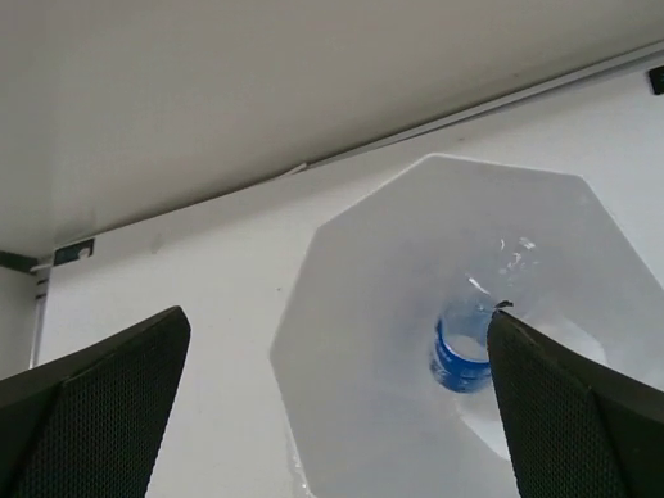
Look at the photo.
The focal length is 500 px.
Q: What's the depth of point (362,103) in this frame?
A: 61 centimetres
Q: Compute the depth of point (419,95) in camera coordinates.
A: 61 centimetres
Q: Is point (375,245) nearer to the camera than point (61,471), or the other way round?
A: point (61,471)
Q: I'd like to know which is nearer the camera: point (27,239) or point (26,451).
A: point (26,451)
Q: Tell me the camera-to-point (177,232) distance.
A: 81 centimetres
